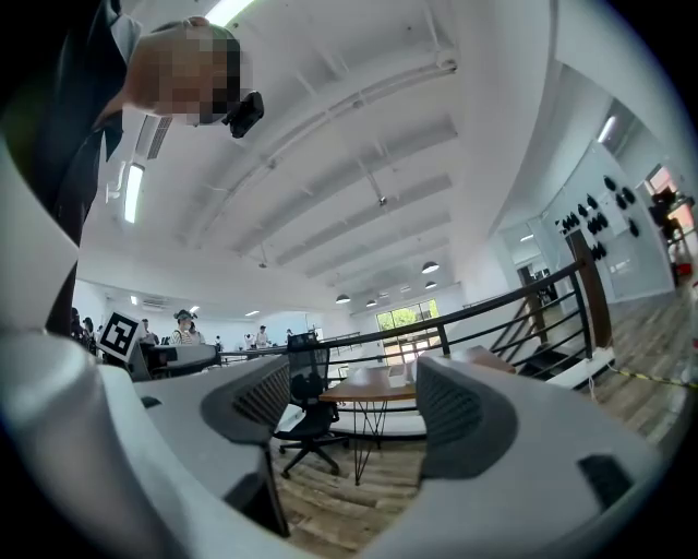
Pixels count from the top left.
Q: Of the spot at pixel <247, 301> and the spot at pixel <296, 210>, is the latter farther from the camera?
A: no
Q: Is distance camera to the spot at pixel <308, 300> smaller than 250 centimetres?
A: no
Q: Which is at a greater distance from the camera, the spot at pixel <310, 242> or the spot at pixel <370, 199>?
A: the spot at pixel <310, 242>
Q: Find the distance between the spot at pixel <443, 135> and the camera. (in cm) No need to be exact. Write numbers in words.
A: two hundred three centimetres
